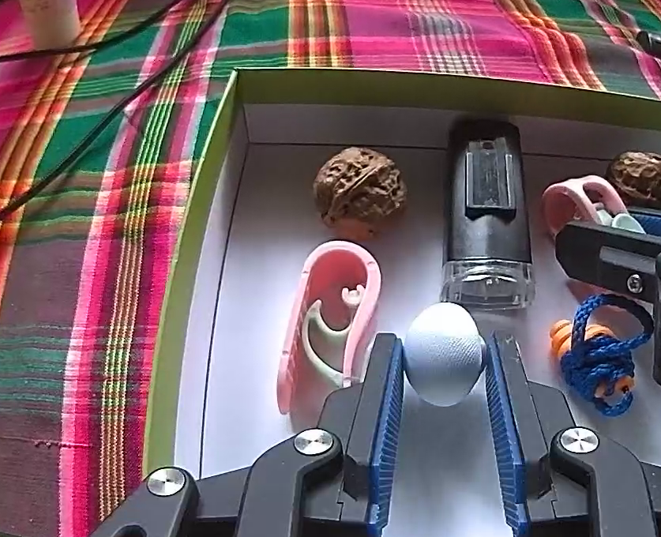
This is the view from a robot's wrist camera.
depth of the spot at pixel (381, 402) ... 9.2 cm
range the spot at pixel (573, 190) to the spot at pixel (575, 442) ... 9.2 cm
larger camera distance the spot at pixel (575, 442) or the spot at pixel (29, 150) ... the spot at pixel (29, 150)
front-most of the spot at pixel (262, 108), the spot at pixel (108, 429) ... the spot at pixel (108, 429)
